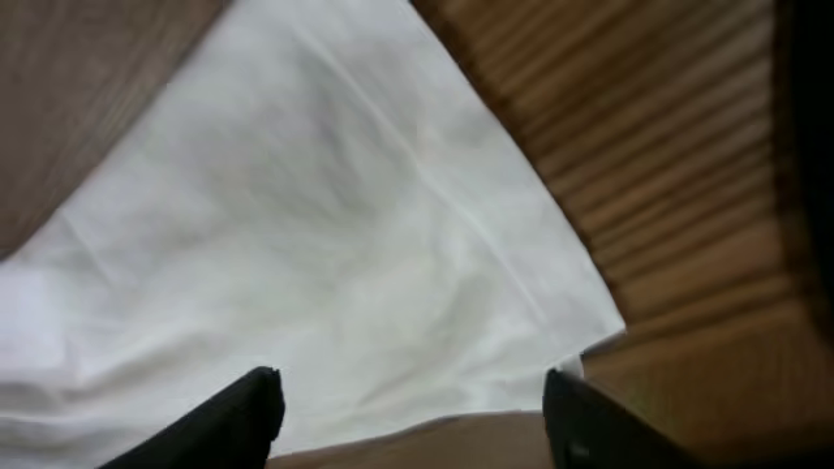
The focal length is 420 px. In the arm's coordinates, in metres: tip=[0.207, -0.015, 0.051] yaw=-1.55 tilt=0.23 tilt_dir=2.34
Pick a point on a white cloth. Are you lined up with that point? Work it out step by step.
White cloth: at (314, 229)
Where the gripper would land: (445, 233)
Offset right in the picture ≈ -0.049 m
Offset up in the picture ≈ -0.004 m
Picture right, in the arm's axes = (cos(yaw), sin(yaw)) = (cos(-1.55), sin(-1.55)) = (0.021, -1.000)
Picture up, in the arm's axes = (-sin(yaw), cos(yaw)) = (1.000, 0.021)
Move = offset right × picture right + offset up × picture up = -0.049 × (0.021, -1.000) + (-0.004) × (1.000, 0.021) = (-0.005, 0.049) m
New position = tip + move = (0.207, -0.015) + (-0.005, 0.049) = (0.202, 0.034) m
Distance to move = √((-0.005)² + 0.049²) = 0.049 m
Lined up (within 0.02 m)? 0.049 ≥ 0.02, so no
